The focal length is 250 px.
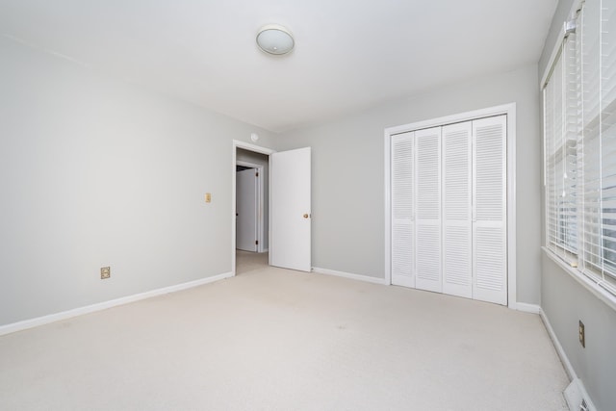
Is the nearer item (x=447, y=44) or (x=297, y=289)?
(x=447, y=44)

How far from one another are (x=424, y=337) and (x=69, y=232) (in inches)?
132

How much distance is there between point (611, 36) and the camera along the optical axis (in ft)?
3.57

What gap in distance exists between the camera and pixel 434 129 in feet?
10.2

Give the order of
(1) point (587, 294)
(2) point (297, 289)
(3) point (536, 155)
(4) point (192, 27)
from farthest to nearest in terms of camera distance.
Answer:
(2) point (297, 289)
(3) point (536, 155)
(4) point (192, 27)
(1) point (587, 294)

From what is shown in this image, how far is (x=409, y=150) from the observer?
3299 millimetres

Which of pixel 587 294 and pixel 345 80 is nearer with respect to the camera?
pixel 587 294

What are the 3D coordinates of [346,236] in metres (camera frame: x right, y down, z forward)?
(0.58, 0.47, 3.85)

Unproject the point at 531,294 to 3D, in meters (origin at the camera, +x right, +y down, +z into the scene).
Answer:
(2.23, 0.88, 2.53)

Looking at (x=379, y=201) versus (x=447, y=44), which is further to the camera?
(x=379, y=201)

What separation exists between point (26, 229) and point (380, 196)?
3.70 metres

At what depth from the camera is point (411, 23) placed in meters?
1.95

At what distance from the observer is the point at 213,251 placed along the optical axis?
144 inches

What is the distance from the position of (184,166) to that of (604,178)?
12.2ft

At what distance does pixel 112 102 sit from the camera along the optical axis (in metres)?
2.72

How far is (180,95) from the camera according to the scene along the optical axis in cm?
321

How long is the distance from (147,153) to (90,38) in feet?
3.84

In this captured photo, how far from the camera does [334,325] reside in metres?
2.23

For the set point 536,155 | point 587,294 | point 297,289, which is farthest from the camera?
point 297,289

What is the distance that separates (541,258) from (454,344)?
1.38 m

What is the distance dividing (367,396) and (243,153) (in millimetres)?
4915

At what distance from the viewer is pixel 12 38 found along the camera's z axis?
2146 mm

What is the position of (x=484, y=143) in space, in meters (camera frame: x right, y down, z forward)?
(1.95, -0.68, 2.80)
